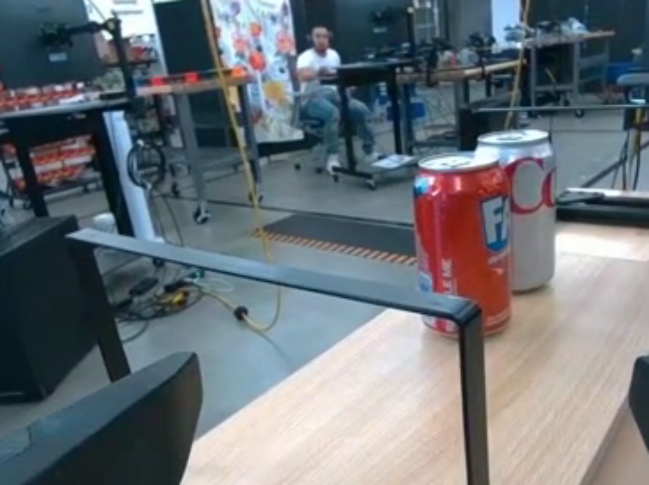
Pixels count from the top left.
> Which direction, right or left, do you sweep the silver Diet Coke can at x=516, y=148 to get it closer to the gripper, as the camera sees it?
(A) right
(B) left
B
> Would a small pan to the left move the orange can at x=461, y=190 closer to the edge of the picture?
(A) no
(B) yes
B
